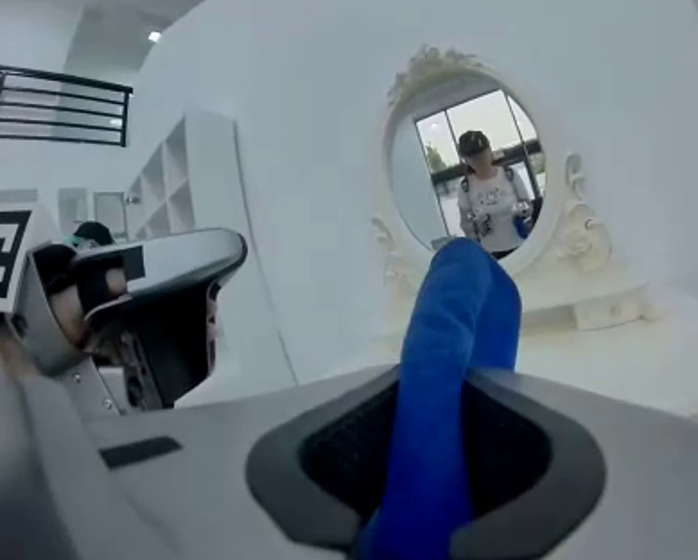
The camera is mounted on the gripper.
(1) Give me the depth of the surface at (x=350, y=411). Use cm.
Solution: Around 7.9 centimetres.
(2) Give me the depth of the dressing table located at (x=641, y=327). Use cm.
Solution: Around 35.6 centimetres.
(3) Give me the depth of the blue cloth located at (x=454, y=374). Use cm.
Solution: Around 9.0 centimetres.
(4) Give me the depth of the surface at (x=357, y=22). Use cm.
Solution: Around 71.7 centimetres.
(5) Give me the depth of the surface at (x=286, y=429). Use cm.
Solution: Around 7.2 centimetres.
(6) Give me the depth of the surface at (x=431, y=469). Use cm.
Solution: Around 8.3 centimetres.
